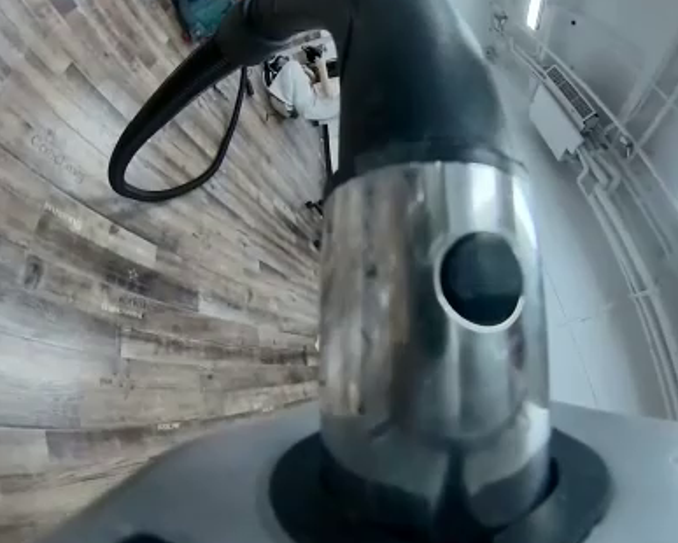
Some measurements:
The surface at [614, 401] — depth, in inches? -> 58.3
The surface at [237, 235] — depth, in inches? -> 56.3
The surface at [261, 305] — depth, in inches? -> 59.6
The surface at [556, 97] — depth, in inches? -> 76.9
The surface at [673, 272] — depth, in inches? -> 44.7
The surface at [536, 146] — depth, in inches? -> 100.2
